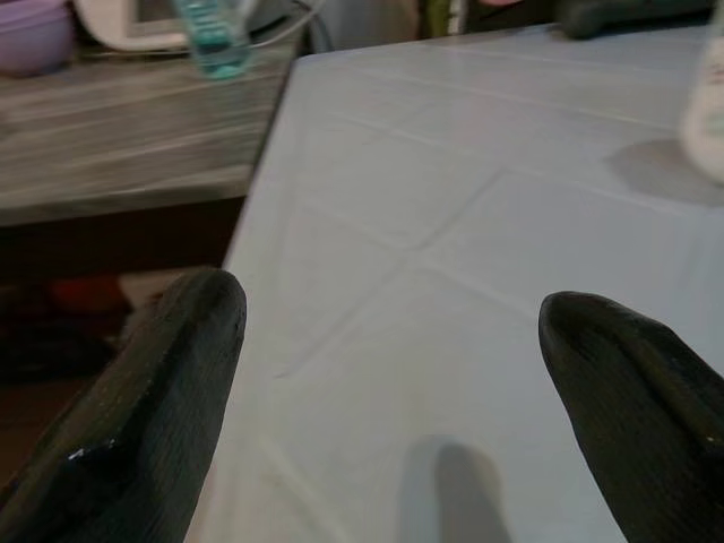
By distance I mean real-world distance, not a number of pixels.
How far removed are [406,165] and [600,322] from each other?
0.227 m

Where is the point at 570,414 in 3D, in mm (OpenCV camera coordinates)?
(40, 28, 89)

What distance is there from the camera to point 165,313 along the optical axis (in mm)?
77

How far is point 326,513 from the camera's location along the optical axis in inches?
5.09

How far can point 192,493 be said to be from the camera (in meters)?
0.073

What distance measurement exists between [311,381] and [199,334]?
98 mm

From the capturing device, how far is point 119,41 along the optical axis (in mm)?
601

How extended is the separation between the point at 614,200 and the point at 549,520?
17.3cm

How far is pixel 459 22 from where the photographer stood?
0.546 m

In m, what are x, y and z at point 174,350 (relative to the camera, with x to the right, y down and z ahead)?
(-0.028, 0.012, 0.067)

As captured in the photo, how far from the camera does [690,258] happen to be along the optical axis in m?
0.195

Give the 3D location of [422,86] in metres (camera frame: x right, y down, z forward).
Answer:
(0.052, -0.167, 0.416)

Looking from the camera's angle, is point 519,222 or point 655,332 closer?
point 655,332

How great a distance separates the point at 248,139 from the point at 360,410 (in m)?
0.267

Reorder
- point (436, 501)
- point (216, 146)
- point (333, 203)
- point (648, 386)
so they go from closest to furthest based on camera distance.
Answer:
point (648, 386) → point (436, 501) → point (333, 203) → point (216, 146)

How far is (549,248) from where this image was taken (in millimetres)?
211

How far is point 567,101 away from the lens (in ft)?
1.145

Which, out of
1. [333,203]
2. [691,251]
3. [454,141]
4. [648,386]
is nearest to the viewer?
[648,386]

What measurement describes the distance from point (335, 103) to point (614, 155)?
236 mm

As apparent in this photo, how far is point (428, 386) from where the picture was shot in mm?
159

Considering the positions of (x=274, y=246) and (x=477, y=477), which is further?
(x=274, y=246)

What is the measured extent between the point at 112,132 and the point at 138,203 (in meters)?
0.139
